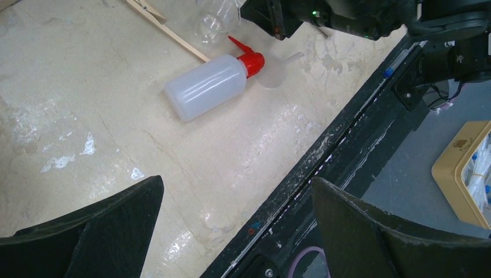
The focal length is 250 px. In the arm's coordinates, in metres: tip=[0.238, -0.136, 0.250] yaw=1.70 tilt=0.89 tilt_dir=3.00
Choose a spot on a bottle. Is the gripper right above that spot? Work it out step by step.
Bottle: pixel (205, 87)
Spot straight below the gripper: (191, 157)
Error right in the picture ≈ 0.010 m
Error up in the picture ≈ 0.095 m
Picture right, in the arm's axes = (cos(yaw), sin(yaw)) = (cos(1.70), sin(1.70)) = (-0.129, 0.992)
Picture up, in the arm's axes = (-sin(yaw), cos(yaw)) = (-0.992, -0.129)
Move = error right × picture right + error up × picture up = 0.010 × (-0.129, 0.992) + 0.095 × (-0.992, -0.129) = (-0.096, -0.002) m
Target = tip + move = (0.238, -0.136) + (-0.096, -0.002) = (0.142, -0.138) m
Length of the move = √((-0.096)² + (-0.002)²) = 0.096 m
Lined up (within 0.02 m)? 0.096 ≥ 0.02, so no
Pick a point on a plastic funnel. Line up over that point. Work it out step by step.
Plastic funnel: pixel (271, 75)
Spot straight below the gripper: (191, 157)
Error right in the picture ≈ 0.130 m
Error up in the picture ≈ 0.136 m
Picture right, in the arm's axes = (cos(yaw), sin(yaw)) = (cos(1.70), sin(1.70)) = (-0.129, 0.992)
Picture up, in the arm's axes = (-sin(yaw), cos(yaw)) = (-0.992, -0.129)
Move = error right × picture right + error up × picture up = 0.130 × (-0.129, 0.992) + 0.136 × (-0.992, -0.129) = (-0.152, 0.111) m
Target = tip + move = (0.238, -0.136) + (-0.152, 0.111) = (0.086, -0.025) m
Length of the move = √((-0.152)² + 0.111²) = 0.188 m
Lined up before moving (within 0.02 m)? 0.188 ≥ 0.02, so no
